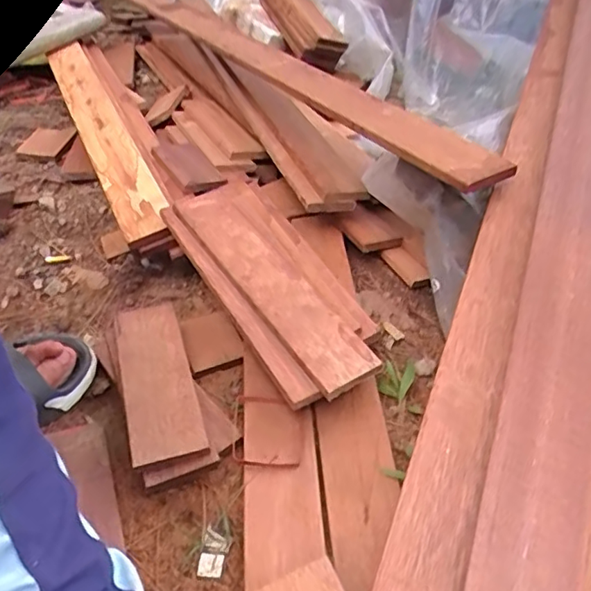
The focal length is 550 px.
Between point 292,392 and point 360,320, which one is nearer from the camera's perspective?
point 292,392

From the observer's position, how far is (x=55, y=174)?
0.858 m

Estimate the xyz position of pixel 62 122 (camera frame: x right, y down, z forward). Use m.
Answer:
(-0.420, -0.311, 0.996)

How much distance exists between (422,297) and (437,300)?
0.034 metres

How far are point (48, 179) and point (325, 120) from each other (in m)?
0.443

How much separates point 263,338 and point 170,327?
0.108 metres

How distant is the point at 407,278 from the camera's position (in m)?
0.697

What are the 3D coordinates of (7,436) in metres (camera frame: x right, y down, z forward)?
(-0.141, 0.069, 0.270)

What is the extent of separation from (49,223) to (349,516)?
588 mm

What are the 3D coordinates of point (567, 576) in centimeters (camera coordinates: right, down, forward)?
(16.2, 16.7, 33.0)

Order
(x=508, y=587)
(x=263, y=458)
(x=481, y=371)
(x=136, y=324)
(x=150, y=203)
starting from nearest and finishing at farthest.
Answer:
(x=508, y=587), (x=481, y=371), (x=263, y=458), (x=136, y=324), (x=150, y=203)

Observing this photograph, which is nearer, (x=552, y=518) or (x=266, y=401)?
(x=552, y=518)

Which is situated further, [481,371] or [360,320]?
[360,320]

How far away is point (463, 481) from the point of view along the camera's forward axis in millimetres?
400

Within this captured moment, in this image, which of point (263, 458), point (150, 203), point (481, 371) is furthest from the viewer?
point (150, 203)

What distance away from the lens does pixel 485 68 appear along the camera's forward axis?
0.998m

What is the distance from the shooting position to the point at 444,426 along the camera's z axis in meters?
0.427

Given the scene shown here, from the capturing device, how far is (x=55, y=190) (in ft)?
2.762

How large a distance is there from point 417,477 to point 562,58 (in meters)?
0.540

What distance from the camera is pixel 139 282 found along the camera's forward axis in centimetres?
68.4

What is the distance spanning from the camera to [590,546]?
1.128 feet

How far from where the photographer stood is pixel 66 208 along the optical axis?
815mm

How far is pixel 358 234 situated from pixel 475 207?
18.3 cm
